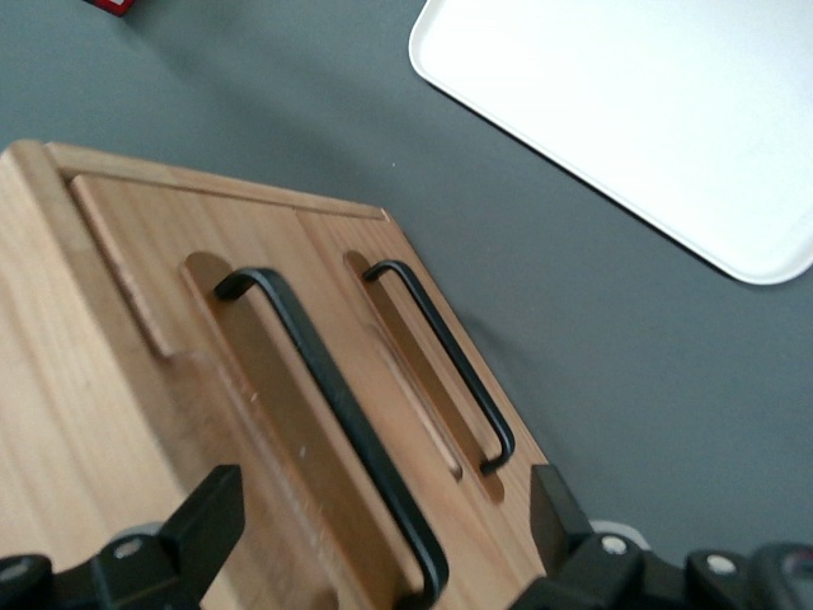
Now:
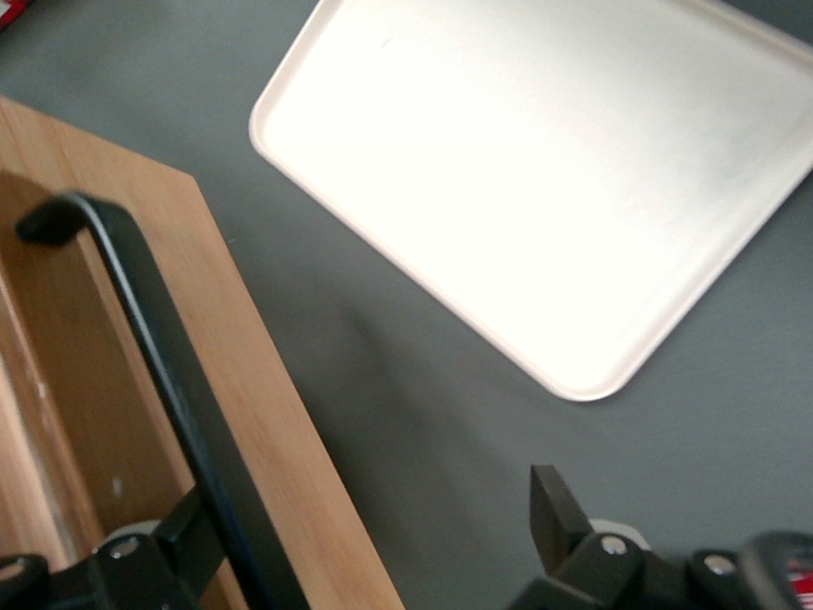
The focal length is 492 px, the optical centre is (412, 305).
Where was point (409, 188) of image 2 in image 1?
[578, 93]
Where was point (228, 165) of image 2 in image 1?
[386, 89]
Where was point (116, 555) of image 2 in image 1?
on the gripper
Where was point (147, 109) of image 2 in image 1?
[300, 43]
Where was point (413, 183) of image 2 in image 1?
[582, 88]
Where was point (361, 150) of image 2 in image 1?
[526, 60]
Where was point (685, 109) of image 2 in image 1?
out of view
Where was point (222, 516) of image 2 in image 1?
on the gripper
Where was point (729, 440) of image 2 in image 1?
out of view
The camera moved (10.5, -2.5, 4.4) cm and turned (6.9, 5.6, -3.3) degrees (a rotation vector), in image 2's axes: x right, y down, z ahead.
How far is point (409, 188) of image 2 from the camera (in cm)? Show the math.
Match in image 1: (578, 93)
Lens distortion: small
Without the rotation = (578, 93) rotated by (-6.9, -5.6, 3.3) degrees = (530, 173)
Parallax in x = 530 − 409 = 121 px
Pixels from centre = 530 − 412 = 118 px
Depth = (focal length × move right − pixels from centre × move ahead) / parallax = (492 × 10.5 − 118 × 4.4) / 121 = (5166 − 519.2) / 121 = 4646.8 / 121 = 38.4 cm
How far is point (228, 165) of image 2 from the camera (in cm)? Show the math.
Match in image 1: (386, 89)
Lens distortion: small
Without the rotation = (386, 89) rotated by (-6.9, -5.6, 3.3) degrees = (350, 153)
Parallax in x = 350 − 228 = 122 px
Pixels from centre = 350 − 412 = -62 px
Depth = (focal length × move right − pixels from centre × move ahead) / parallax = (492 × 10.5 − (-62) × 4.4) / 122 = (5166 − (-272.8)) / 122 = 5438.8 / 122 = 44.6 cm
